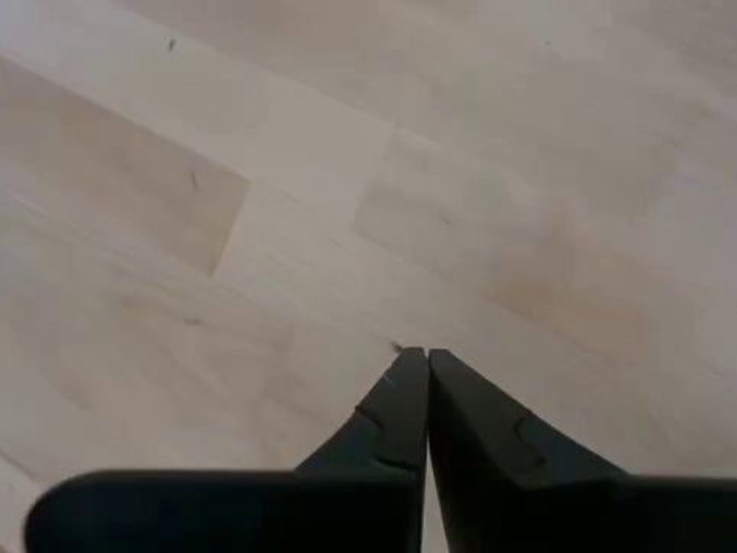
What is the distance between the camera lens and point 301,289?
0.716 feet

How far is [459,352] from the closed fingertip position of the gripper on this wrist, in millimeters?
94

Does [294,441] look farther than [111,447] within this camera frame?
No

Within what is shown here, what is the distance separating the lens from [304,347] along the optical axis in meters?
0.218

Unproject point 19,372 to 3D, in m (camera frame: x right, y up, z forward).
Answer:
(-0.185, -0.051, 0.266)

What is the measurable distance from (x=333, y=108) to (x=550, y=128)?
0.089 meters

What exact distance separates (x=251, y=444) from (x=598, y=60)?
214 millimetres

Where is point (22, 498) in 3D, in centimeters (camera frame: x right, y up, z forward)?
(-18.5, -11.9, 26.8)

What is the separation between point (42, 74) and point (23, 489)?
0.218 m

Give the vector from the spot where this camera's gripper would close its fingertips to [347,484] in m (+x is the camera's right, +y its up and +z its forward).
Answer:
(-0.015, 0.004, -0.074)

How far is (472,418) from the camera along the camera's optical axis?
72 mm

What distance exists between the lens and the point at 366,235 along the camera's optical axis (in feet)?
0.687

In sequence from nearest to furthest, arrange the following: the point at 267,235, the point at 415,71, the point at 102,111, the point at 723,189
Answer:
the point at 723,189
the point at 415,71
the point at 267,235
the point at 102,111

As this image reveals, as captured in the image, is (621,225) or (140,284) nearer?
(621,225)

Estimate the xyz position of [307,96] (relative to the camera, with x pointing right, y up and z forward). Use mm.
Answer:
(-26, 78, 215)

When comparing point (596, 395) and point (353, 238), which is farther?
point (353, 238)

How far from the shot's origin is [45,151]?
257 mm

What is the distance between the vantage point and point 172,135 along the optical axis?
0.235 metres

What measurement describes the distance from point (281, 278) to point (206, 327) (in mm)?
45

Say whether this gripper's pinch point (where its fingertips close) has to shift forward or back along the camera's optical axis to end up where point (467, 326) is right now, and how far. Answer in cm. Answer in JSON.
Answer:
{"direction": "forward", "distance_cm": 8.9}

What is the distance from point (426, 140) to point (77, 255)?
183 millimetres

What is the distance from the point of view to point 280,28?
0.218 m

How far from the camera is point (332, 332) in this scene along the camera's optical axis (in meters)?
0.215

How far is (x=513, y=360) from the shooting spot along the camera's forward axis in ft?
0.634

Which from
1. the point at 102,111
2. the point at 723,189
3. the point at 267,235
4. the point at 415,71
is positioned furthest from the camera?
the point at 102,111

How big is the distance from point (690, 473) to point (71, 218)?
295mm

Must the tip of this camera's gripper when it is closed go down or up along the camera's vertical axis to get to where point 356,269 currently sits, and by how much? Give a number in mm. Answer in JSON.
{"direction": "up", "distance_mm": 22}
